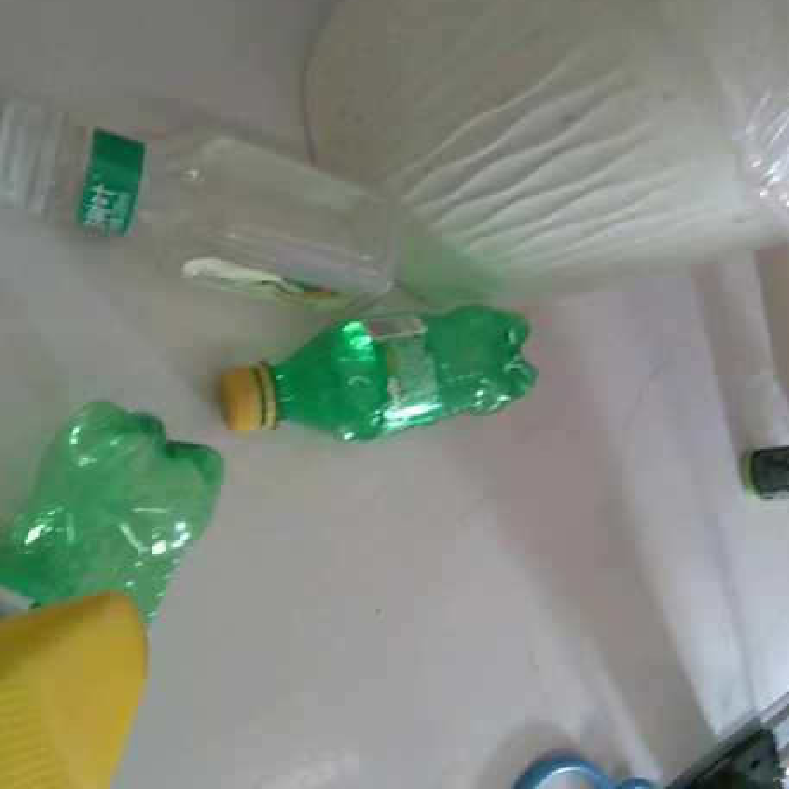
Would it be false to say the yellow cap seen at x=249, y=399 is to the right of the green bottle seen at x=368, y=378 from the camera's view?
Yes.
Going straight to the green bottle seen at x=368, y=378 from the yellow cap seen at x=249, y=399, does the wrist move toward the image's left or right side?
Right.
